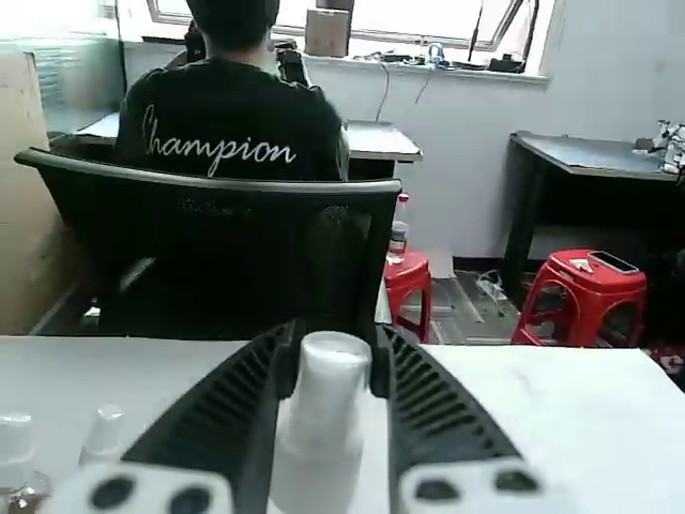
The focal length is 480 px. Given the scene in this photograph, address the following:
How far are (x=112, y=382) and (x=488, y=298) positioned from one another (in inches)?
71.28

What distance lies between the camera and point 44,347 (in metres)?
0.567

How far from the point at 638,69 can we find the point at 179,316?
7.074 ft

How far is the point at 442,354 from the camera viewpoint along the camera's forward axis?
589 millimetres

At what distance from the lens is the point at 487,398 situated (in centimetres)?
52.6

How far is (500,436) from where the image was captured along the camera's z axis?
0.089 metres

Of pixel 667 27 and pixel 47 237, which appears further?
pixel 667 27

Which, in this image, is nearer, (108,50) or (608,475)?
(608,475)

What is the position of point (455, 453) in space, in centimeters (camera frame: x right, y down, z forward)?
(1.8, 3.5, 8.5)

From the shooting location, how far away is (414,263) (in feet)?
4.869

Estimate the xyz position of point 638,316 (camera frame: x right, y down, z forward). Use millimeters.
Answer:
(959, 198, 1631)

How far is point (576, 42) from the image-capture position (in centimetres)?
197.3

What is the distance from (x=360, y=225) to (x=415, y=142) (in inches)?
61.05

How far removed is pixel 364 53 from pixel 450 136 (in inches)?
19.67

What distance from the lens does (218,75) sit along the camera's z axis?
82.6cm

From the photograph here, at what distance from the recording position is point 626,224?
81.17 inches

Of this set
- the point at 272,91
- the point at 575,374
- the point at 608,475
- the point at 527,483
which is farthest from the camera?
the point at 272,91

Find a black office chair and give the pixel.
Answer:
(230,246)
